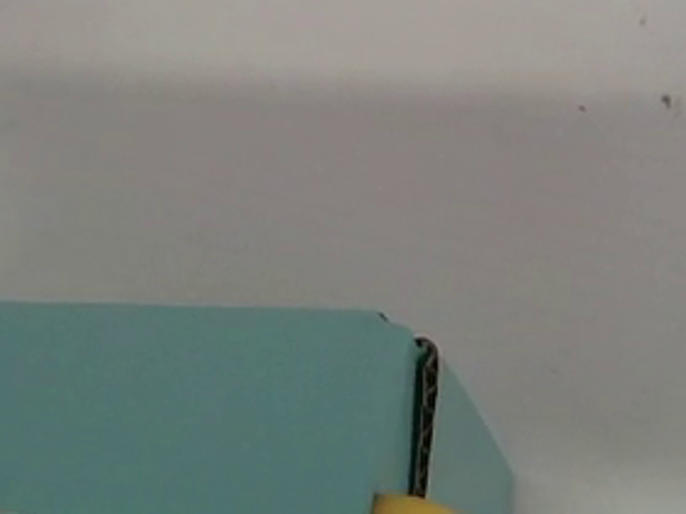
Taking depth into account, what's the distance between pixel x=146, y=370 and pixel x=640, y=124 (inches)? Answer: approx. 5.7in
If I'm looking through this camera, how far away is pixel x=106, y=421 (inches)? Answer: approx. 4.0in
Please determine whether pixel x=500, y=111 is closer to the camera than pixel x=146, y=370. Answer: no
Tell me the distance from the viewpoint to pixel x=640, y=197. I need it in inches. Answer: approx. 8.2in
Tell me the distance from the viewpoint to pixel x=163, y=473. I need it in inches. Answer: approx. 3.7in
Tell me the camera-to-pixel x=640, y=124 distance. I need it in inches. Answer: approx. 8.4in
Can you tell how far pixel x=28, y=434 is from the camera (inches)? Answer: approx. 4.0in
